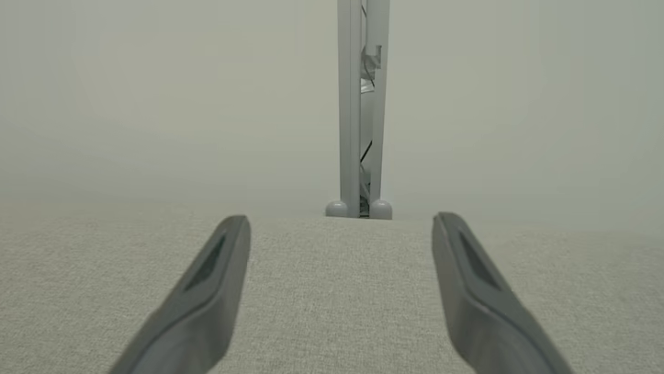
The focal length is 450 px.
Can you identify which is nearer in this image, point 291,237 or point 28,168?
point 291,237

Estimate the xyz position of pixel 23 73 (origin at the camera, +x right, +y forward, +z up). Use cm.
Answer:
(-50.4, 73.1, 18.5)

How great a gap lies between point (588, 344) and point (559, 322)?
24mm

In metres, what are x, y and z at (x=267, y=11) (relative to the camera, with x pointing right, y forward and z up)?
(-0.096, 0.667, 0.260)

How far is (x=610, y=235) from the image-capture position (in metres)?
0.46

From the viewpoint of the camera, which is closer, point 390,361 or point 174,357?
point 174,357

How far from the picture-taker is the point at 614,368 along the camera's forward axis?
286 millimetres

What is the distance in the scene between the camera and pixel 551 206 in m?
0.75

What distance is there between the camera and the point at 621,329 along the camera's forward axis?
0.32 m

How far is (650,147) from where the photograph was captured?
0.69 m

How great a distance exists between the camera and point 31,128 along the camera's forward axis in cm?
76.8

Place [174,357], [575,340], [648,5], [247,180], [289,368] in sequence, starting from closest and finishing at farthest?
[174,357] < [289,368] < [575,340] < [648,5] < [247,180]

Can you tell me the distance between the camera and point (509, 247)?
1.403ft

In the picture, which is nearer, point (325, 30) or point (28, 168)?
point (325, 30)

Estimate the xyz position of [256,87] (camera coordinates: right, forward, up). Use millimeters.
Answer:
(-120, 714, 157)

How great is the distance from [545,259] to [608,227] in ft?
1.43

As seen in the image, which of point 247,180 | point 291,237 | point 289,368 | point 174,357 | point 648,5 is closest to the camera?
point 174,357

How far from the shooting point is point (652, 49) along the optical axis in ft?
2.07

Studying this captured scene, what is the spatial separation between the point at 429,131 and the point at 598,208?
31.3cm

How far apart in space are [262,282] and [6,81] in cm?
65.8

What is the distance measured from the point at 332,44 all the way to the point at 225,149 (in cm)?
24.8

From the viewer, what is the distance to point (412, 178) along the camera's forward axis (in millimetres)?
764

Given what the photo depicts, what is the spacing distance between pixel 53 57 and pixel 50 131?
12.9 cm
